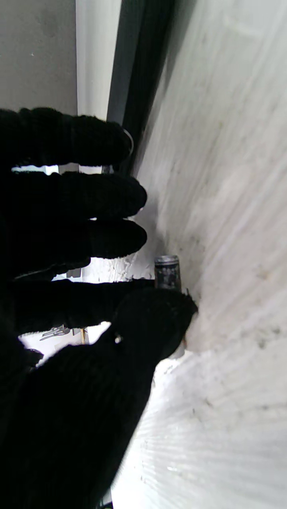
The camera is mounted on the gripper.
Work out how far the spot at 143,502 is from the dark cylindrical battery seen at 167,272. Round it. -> 25 cm.
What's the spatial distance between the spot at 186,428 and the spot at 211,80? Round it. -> 14 cm.
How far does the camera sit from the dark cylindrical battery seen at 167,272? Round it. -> 9 cm.
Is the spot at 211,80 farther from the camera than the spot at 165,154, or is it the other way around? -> The spot at 165,154.
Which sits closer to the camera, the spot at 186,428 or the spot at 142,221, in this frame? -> The spot at 186,428.
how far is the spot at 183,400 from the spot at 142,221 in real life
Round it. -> 9 cm.
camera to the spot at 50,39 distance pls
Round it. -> 34 cm.
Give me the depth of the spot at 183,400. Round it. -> 10 cm.
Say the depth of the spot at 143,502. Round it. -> 20 cm.
